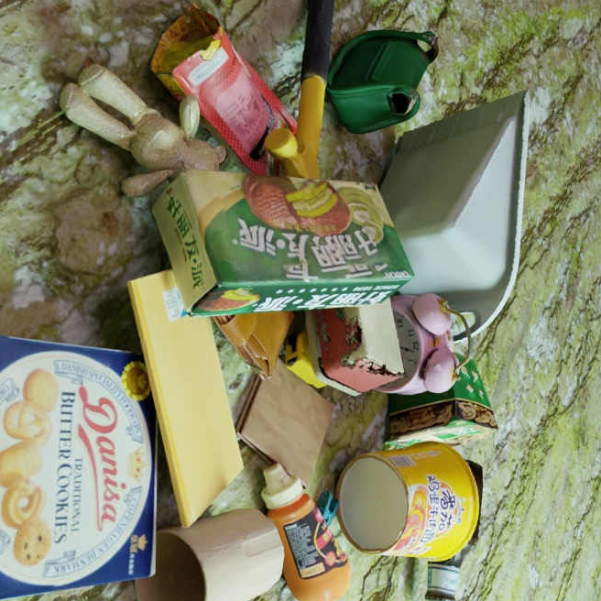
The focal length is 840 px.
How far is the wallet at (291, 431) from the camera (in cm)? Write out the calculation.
Edges: (247, 393), (323, 441)
Physical size ~ 9.4 cm
Size in pixels = sqrt((323 - 247)**2 + (441 - 393)**2) = 90 px
Depth = focal length * physical size / size in pixels = 840 * 9.4 / 90 = 87.7 cm
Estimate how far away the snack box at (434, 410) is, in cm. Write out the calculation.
Edges: (387, 416), (495, 416)
Physical size ~ 13.6 cm
Size in pixels = 495 - 387 = 108 px
Depth = focal length * physical size / size in pixels = 840 * 13.6 / 108 = 105.8 cm
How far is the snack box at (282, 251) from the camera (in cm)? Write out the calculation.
Edges: (164, 246), (396, 231)
Physical size ~ 21.8 cm
Size in pixels = sqrt((396 - 164)**2 + (246 - 231)**2) = 232 px
Depth = focal length * physical size / size in pixels = 840 * 21.8 / 232 = 78.9 cm
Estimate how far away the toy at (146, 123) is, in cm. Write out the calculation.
Edges: (91, 65), (175, 176)
Physical size ~ 12.1 cm
Size in pixels = sqrt((175 - 91)**2 + (176 - 65)**2) = 139 px
Depth = focal length * physical size / size in pixels = 840 * 12.1 / 139 = 73.1 cm
